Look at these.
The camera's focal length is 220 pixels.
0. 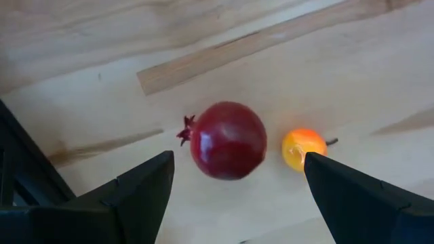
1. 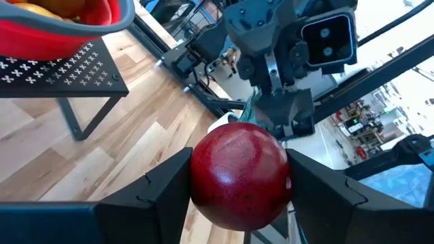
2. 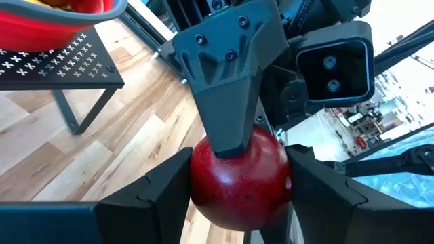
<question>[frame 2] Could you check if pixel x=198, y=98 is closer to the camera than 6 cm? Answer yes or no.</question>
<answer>no</answer>
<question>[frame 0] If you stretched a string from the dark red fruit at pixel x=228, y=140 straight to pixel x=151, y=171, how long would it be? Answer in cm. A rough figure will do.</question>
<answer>about 5 cm</answer>
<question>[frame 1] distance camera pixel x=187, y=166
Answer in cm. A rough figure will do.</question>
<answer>about 9 cm</answer>
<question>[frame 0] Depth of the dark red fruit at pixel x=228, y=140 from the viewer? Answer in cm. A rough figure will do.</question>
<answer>about 12 cm</answer>
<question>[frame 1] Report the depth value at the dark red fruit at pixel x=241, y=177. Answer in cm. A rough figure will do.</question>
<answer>about 8 cm</answer>
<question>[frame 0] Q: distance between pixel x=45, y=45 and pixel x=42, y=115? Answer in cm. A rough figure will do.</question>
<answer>about 4 cm</answer>
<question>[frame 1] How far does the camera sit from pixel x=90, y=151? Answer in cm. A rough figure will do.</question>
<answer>about 35 cm</answer>
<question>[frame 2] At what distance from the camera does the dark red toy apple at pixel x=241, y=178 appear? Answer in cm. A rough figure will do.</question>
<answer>about 8 cm</answer>
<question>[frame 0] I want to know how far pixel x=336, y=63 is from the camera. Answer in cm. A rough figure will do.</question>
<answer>about 15 cm</answer>
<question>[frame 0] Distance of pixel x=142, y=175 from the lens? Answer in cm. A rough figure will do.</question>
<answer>about 7 cm</answer>
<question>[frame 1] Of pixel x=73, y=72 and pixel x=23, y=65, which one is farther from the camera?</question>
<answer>pixel x=73, y=72</answer>
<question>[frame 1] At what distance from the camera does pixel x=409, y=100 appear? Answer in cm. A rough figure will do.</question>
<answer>about 390 cm</answer>
